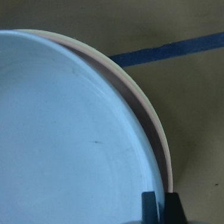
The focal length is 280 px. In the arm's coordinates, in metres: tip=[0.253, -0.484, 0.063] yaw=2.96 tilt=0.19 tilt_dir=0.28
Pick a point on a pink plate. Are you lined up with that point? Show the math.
Pink plate: pixel (147, 116)
Where the gripper would land: (165, 182)
Gap right in the picture: about -0.011 m
Gap up in the picture: about 0.048 m
Picture right, in the arm's axes = (cos(yaw), sin(yaw)) = (cos(2.96), sin(2.96)) = (-0.984, 0.181)
Picture up, in the arm's axes = (-sin(yaw), cos(yaw)) = (-0.181, -0.984)
Move = gap right * picture right + gap up * picture up = -0.011 * (-0.984, 0.181) + 0.048 * (-0.181, -0.984) = (0.002, -0.049) m
Goal = tip + move = (0.253, -0.484) + (0.002, -0.049) = (0.255, -0.533) m
Distance to move = sqrt(0.002^2 + (-0.049)^2) = 0.049 m
Lined up (within 0.02 m)? 0.049 >= 0.02, so no
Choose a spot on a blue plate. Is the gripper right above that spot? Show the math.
Blue plate: pixel (49, 152)
Where the gripper would land: (165, 182)
Gap right in the picture: about -0.089 m
Gap up in the picture: about 0.018 m
Picture right, in the arm's axes = (cos(yaw), sin(yaw)) = (cos(2.96), sin(2.96)) = (-0.984, 0.181)
Picture up, in the arm's axes = (-sin(yaw), cos(yaw)) = (-0.181, -0.984)
Move = gap right * picture right + gap up * picture up = -0.089 * (-0.984, 0.181) + 0.018 * (-0.181, -0.984) = (0.084, -0.034) m
Goal = tip + move = (0.253, -0.484) + (0.084, -0.034) = (0.337, -0.518) m
Distance to move = sqrt(0.084^2 + (-0.034)^2) = 0.091 m
Lined up (within 0.02 m)? 0.091 >= 0.02, so no
